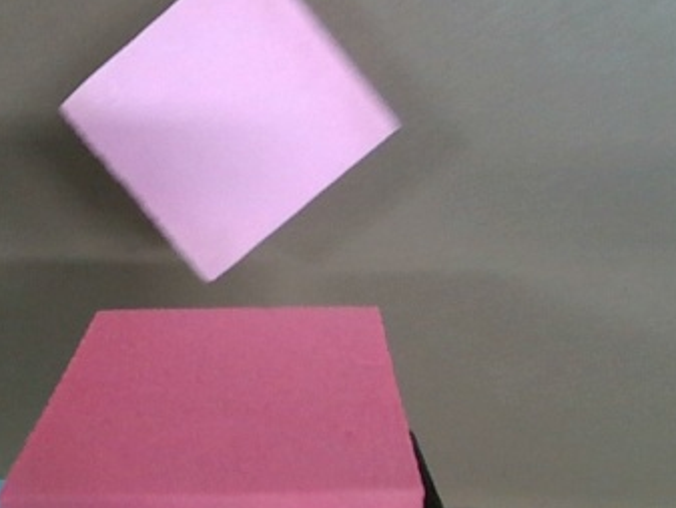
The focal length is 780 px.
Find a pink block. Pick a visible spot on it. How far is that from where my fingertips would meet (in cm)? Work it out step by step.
Where the fingertips would meet: pixel (234, 460), depth ~ 16.4 cm
Pink block: pixel (211, 496), depth ~ 10.5 cm
Forward = object depth - fingertip depth = 10.5 - 16.4 = -5.9 cm
Right of the fingertips ~ 0.1 cm
Down from the fingertips ~ -1.6 cm
Total distance = sqrt(forward**2 + right**2 + down**2) = sqrt((-5.9)**2 + 0.1**2 + (-1.6)**2) = 6.1 cm
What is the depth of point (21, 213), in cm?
25.5
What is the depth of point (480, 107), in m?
0.245
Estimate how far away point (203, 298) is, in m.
0.259
